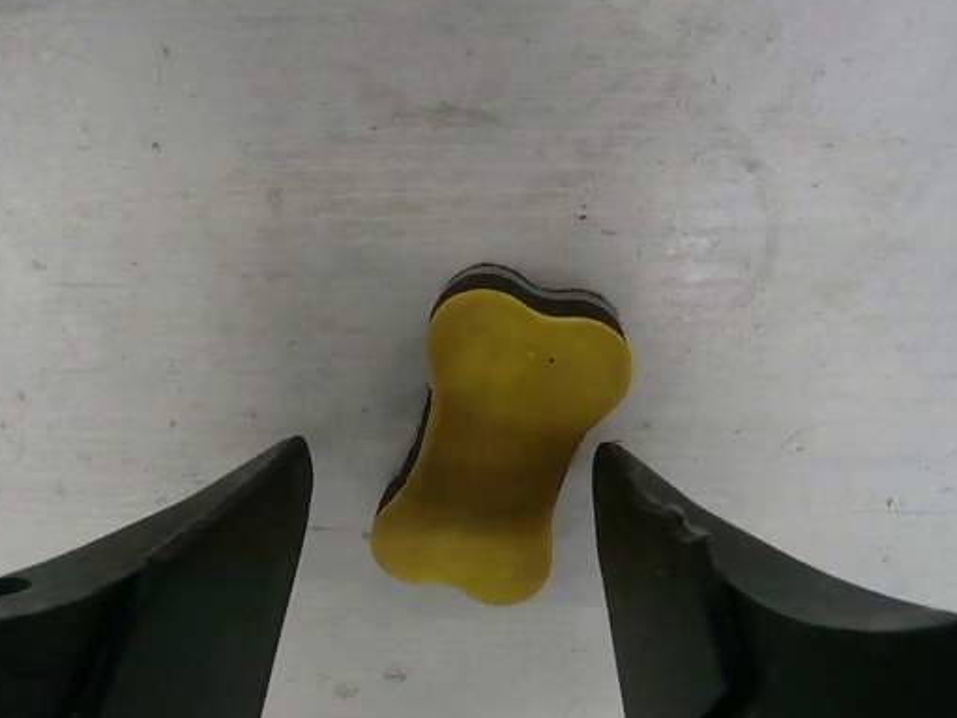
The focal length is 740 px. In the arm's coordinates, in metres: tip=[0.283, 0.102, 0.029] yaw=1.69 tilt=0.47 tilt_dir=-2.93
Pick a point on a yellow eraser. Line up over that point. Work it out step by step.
Yellow eraser: pixel (529, 359)
Spot straight below the gripper: (451, 459)
Gap right in the image ≈ 0.015 m
Gap up in the image ≈ 0.022 m
Image right, in the arm's axes = (cos(yaw), sin(yaw)) = (cos(1.69), sin(1.69)) = (-0.119, 0.993)
Image up, in the arm's axes = (-sin(yaw), cos(yaw)) = (-0.993, -0.119)
Move = gap right × image right + gap up × image up = 0.015 × (-0.119, 0.993) + 0.022 × (-0.993, -0.119) = (-0.024, 0.012) m
Target = tip + move = (0.283, 0.102) + (-0.024, 0.012) = (0.259, 0.114) m
Length of the move = √((-0.024)² + 0.012²) = 0.027 m
Lined up to begin with (within 0.02 m)? 0.027 ≥ 0.02, so no
